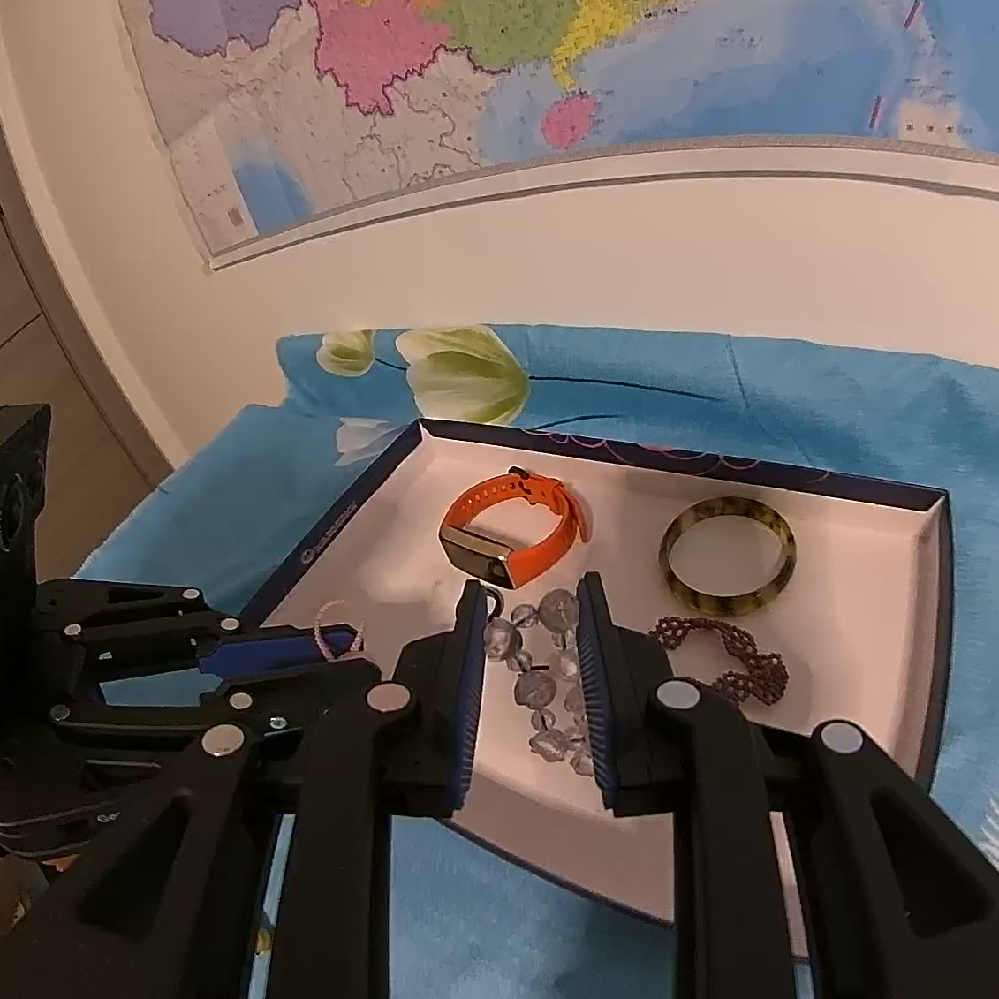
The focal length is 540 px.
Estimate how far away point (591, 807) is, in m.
0.162
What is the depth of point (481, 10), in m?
0.220
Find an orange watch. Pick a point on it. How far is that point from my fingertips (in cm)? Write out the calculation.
Where the fingertips would meet: at (532, 611), depth ≈ 12.9 cm
Orange watch: at (503, 566), depth ≈ 23.6 cm
Ahead = object depth − fingertip depth = 23.6 − 12.9 = 10.7 cm
Right of the fingertips ≈ -1.2 cm
Down from the fingertips ≈ 1.0 cm
Total distance = √(ahead² + right² + down²) = √(10.7² + (-1.2)² + 1.0²) = 10.8 cm
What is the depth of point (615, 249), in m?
0.293
